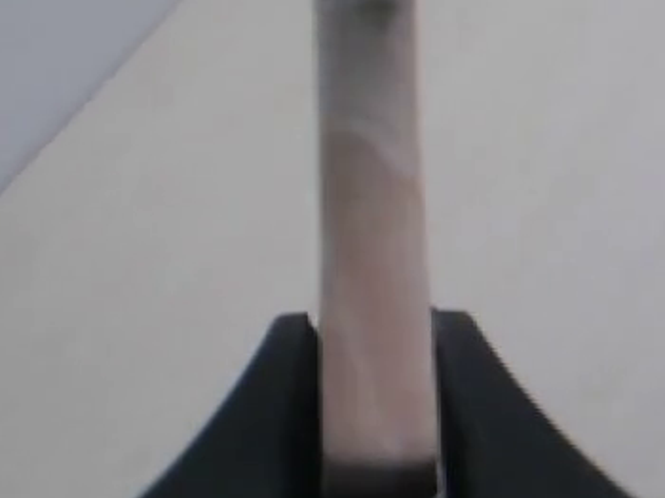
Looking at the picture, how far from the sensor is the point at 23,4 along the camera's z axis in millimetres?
418

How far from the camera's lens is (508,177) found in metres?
0.339

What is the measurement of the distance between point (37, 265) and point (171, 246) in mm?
64

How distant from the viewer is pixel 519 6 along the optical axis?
15.04 inches

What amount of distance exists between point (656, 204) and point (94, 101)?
27.0 centimetres

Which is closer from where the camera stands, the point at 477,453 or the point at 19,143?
the point at 477,453

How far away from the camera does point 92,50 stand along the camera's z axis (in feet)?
1.486

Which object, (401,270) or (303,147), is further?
(303,147)

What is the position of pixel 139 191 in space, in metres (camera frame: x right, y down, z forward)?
(-0.083, -0.025, 0.406)

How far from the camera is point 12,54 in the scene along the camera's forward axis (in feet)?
1.392

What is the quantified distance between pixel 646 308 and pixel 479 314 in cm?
5.3

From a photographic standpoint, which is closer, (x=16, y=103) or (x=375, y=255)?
(x=375, y=255)

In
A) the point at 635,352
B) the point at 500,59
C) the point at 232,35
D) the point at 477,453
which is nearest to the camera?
the point at 477,453

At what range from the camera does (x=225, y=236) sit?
14.70 inches

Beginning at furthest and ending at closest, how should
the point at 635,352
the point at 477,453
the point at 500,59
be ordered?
the point at 500,59
the point at 635,352
the point at 477,453

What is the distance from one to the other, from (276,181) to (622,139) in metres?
0.136

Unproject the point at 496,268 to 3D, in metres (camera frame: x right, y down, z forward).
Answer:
(0.056, 0.007, 0.320)

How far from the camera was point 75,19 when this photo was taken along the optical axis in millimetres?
439

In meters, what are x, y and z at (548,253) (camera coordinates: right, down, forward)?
(0.073, 0.002, 0.317)

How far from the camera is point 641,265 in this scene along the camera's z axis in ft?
0.990

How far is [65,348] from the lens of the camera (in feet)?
1.220

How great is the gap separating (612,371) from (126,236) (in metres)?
0.204
